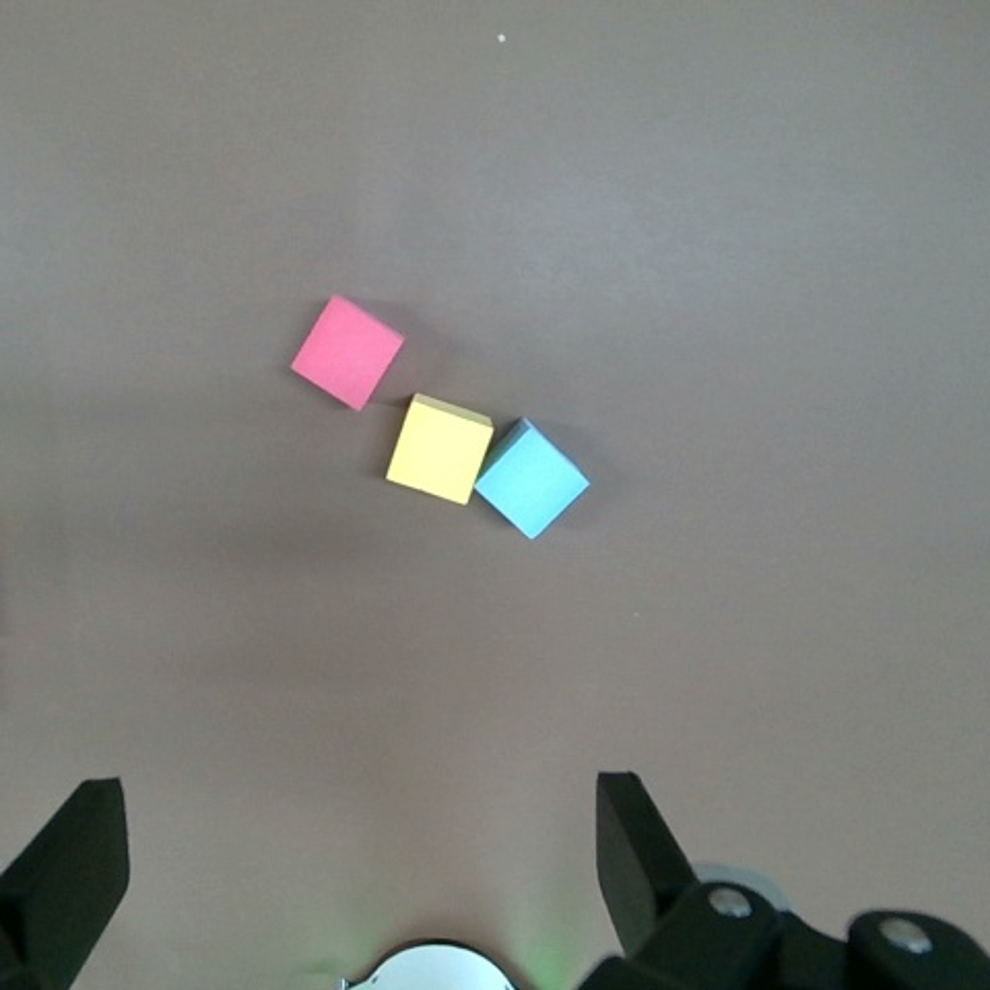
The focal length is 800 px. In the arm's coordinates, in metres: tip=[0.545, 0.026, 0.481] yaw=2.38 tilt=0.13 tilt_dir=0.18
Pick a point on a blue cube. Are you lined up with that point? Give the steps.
Blue cube: at (531, 483)
Spot straight below the gripper: (439, 451)
Error right in the picture ≈ 0.066 m
Error up in the picture ≈ -0.024 m
Picture right, in the arm's axes = (cos(yaw), sin(yaw)) = (cos(2.38), sin(2.38)) = (-0.724, 0.690)
Picture up, in the arm's axes = (-sin(yaw), cos(yaw)) = (-0.690, -0.724)
Move = error right * picture right + error up * picture up = 0.066 * (-0.724, 0.690) + (-0.024) * (-0.690, -0.724) = (-0.031, 0.063) m
Goal = tip + move = (0.545, 0.026) + (-0.031, 0.063) = (0.514, 0.089) m
Distance to move = sqrt((-0.031)^2 + 0.063^2) = 0.070 m
Lined up (within 0.02 m)? 0.070 >= 0.02, so no
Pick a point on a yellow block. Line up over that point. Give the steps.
Yellow block: at (444, 438)
Spot straight below the gripper: (439, 451)
Error right in the picture ≈ 0.003 m
Error up in the picture ≈ 0.010 m
Picture right, in the arm's axes = (cos(yaw), sin(yaw)) = (cos(2.38), sin(2.38)) = (-0.724, 0.690)
Picture up, in the arm's axes = (-sin(yaw), cos(yaw)) = (-0.690, -0.724)
Move = error right * picture right + error up * picture up = 0.003 * (-0.724, 0.690) + 0.010 * (-0.690, -0.724) = (-0.009, -0.005) m
Goal = tip + move = (0.545, 0.026) + (-0.009, -0.005) = (0.536, 0.021) m
Distance to move = sqrt((-0.009)^2 + (-0.005)^2) = 0.010 m
Lined up already (within 0.02 m)? 0.010 < 0.02, so yes
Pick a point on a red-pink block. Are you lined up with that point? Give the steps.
Red-pink block: at (349, 351)
Spot straight below the gripper: (439, 451)
Error right in the picture ≈ -0.063 m
Error up in the picture ≈ 0.072 m
Picture right, in the arm's axes = (cos(yaw), sin(yaw)) = (cos(2.38), sin(2.38)) = (-0.724, 0.690)
Picture up, in the arm's axes = (-sin(yaw), cos(yaw)) = (-0.690, -0.724)
Move = error right * picture right + error up * picture up = -0.063 * (-0.724, 0.690) + 0.072 * (-0.690, -0.724) = (-0.004, -0.096) m
Goal = tip + move = (0.545, 0.026) + (-0.004, -0.096) = (0.541, -0.070) m
Distance to move = sqrt((-0.004)^2 + (-0.096)^2) = 0.096 m
Lined up (within 0.02 m)? 0.096 >= 0.02, so no
